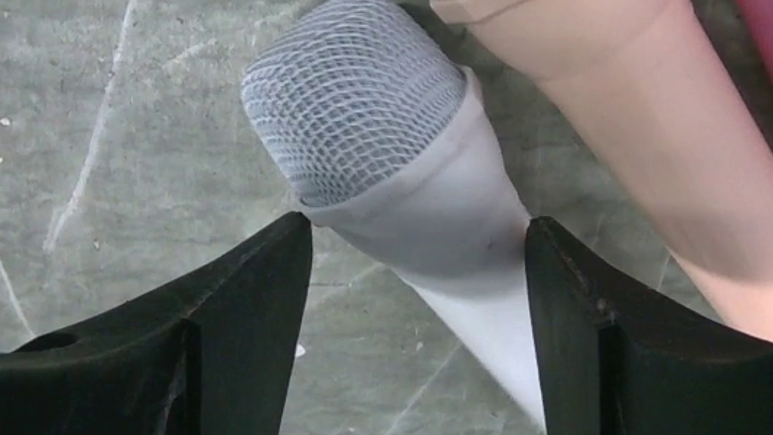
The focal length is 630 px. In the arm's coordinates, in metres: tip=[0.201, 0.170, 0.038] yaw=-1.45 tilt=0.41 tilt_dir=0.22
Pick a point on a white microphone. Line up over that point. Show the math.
White microphone: pixel (360, 102)
Going straight down, the gripper lands at: (418, 226)
Offset right in the picture ≈ -0.011 m
Offset up in the picture ≈ 0.036 m
Picture right, in the arm's axes = (cos(yaw), sin(yaw)) = (cos(-1.45), sin(-1.45)) = (0.121, -0.993)
Picture up, in the arm's axes = (-sin(yaw), cos(yaw)) = (0.993, 0.121)
Move = offset right × picture right + offset up × picture up = -0.011 × (0.121, -0.993) + 0.036 × (0.993, 0.121) = (0.034, 0.015) m
Target = tip + move = (0.201, 0.170) + (0.034, 0.015) = (0.235, 0.185) m
Length of the move = √(0.034² + 0.015²) = 0.037 m
Lined up to begin with (within 0.02 m)? 0.037 ≥ 0.02, so no
